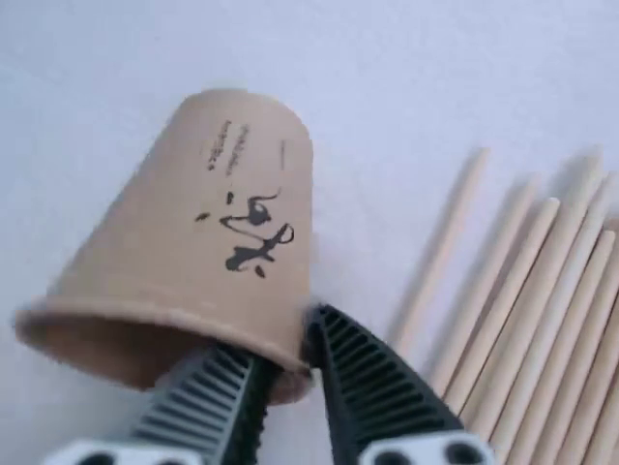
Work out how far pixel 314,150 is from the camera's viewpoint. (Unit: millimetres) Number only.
187
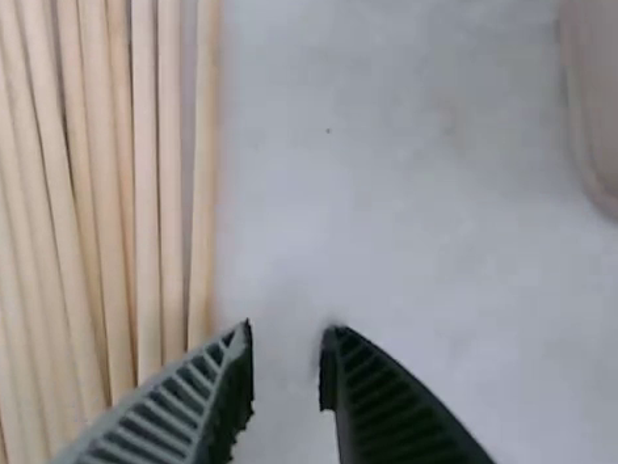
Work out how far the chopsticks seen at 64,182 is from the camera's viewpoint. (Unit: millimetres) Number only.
159
